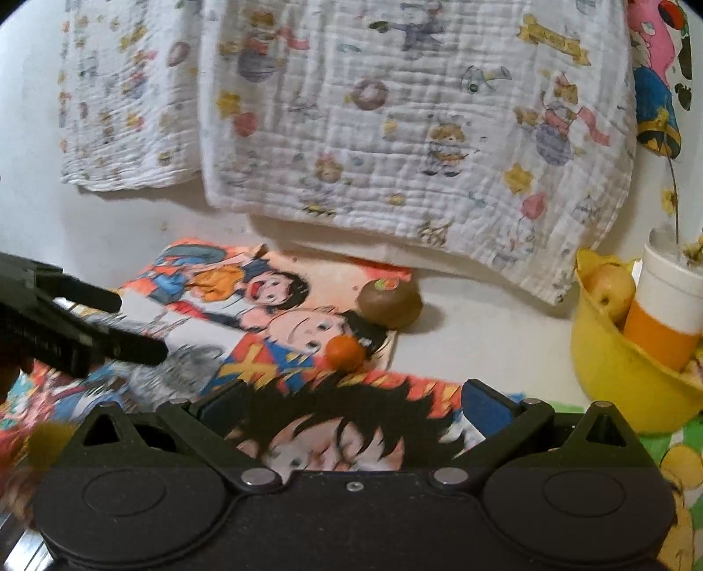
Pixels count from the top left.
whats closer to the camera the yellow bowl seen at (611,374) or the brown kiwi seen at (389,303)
the yellow bowl

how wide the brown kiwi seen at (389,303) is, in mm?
66 mm

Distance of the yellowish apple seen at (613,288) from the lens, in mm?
231 mm

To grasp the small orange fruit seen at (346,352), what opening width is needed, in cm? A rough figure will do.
4 cm

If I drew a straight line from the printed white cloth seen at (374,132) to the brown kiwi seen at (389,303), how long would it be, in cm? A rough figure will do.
17 cm

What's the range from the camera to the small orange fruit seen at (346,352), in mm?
271 mm

